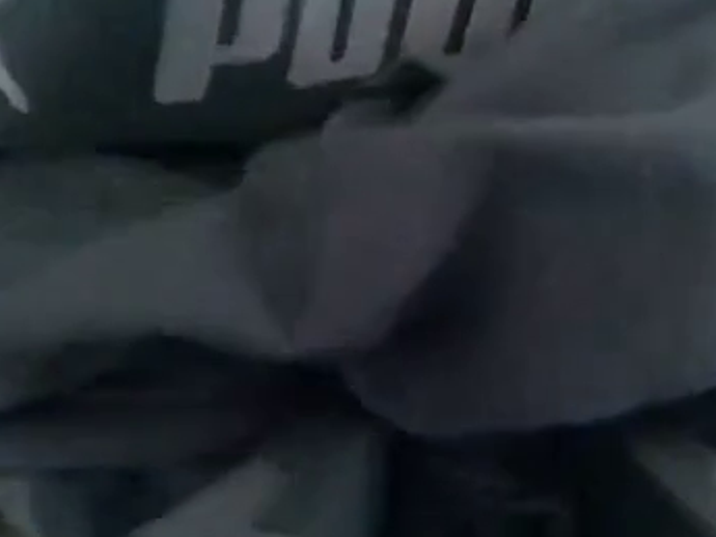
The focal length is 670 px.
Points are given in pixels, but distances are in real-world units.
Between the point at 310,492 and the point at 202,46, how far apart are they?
66 millimetres

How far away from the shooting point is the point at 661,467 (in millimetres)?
67

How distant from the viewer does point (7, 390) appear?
0.091 meters

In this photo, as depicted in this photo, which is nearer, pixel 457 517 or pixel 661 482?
pixel 661 482

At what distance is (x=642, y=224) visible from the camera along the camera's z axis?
7.8 cm

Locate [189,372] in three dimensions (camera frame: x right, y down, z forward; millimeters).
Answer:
(-23, 14, 92)

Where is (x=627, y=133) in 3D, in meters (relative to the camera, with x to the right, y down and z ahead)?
(0.032, -0.016, 0.078)

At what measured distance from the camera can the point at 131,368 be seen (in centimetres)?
9.1

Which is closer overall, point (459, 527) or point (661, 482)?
point (661, 482)

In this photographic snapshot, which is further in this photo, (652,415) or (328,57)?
(328,57)

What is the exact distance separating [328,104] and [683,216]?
0.053 meters

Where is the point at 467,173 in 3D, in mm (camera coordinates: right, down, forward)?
(13, -11, 81)

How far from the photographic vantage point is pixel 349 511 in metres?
0.074

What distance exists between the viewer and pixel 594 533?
8.1cm

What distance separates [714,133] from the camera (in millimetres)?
76

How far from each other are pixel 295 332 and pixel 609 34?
5.7 centimetres

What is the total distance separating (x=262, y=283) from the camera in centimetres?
8.5

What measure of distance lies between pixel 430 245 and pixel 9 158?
0.067 metres

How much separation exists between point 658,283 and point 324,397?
1.78 inches

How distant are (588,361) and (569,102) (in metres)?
0.034

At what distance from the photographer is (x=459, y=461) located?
0.088 m
